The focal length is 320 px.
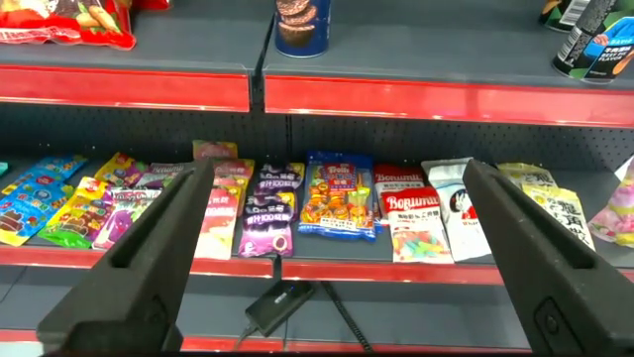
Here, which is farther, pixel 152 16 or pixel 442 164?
pixel 442 164

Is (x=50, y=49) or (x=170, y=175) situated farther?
(x=170, y=175)

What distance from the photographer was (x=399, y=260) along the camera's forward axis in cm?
65.9

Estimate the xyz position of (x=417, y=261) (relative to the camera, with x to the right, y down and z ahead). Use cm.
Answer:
(20.5, 15.2, 65.8)

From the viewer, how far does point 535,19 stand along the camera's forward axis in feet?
1.583

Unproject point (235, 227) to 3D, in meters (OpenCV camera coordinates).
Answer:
(-0.175, 0.088, 0.693)

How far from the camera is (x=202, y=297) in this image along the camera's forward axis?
0.973 meters

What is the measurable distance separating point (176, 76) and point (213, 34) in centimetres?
10.0

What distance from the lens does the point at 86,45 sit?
395 mm

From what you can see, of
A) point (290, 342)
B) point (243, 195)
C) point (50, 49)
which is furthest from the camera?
point (290, 342)

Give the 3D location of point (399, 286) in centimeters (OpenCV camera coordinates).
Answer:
(26.2, 31.5, 102.4)

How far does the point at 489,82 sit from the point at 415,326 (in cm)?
80.7

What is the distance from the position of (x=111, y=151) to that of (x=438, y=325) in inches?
41.26

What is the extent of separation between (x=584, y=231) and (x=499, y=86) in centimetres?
55.8

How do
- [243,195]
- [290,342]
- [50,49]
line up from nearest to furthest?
[50,49]
[243,195]
[290,342]

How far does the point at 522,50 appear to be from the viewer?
0.409 meters

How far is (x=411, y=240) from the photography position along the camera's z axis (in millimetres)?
672

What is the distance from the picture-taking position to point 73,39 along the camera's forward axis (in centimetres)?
39.1

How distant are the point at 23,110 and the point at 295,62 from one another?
32.09 inches

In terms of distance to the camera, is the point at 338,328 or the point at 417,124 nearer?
the point at 417,124

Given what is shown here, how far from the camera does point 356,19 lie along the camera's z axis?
18.33 inches

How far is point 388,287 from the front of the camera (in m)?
1.025

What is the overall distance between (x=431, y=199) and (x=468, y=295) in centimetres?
48.0
